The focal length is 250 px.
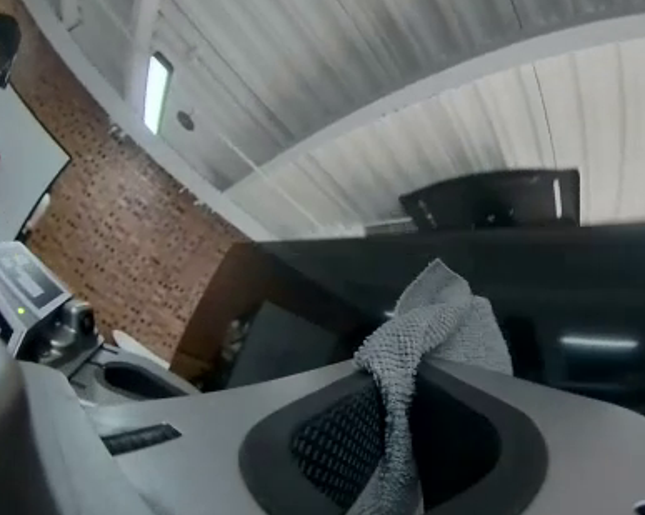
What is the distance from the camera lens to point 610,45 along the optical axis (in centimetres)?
38.9

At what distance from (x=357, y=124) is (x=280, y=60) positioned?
0.744 m

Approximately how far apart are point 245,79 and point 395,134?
1.354 meters

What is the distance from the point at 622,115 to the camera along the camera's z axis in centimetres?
57.7

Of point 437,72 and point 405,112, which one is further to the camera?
point 405,112

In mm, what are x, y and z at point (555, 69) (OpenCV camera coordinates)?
(1104, -952, 673)

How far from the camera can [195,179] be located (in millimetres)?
3524

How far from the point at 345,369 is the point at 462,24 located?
1534mm

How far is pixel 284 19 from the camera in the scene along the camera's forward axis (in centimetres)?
125.2

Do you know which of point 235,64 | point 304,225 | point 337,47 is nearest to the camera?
point 337,47

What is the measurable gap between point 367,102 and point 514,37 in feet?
3.400

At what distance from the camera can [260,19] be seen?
131.2 cm

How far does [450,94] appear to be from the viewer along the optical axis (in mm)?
1156

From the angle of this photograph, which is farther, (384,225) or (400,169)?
(384,225)

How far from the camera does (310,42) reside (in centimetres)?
133.2

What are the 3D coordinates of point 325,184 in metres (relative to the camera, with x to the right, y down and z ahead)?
(0.015, -0.778, 2.656)

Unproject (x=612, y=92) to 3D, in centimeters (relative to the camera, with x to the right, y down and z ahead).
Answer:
(141.8, -83.9, 53.9)

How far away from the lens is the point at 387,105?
57.18 inches

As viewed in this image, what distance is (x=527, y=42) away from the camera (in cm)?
66.5

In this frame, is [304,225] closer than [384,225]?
No

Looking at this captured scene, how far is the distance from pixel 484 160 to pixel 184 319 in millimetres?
3966

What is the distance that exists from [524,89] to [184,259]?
4.051 metres

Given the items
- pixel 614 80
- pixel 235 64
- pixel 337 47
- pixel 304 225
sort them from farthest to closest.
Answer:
pixel 304 225 → pixel 235 64 → pixel 337 47 → pixel 614 80
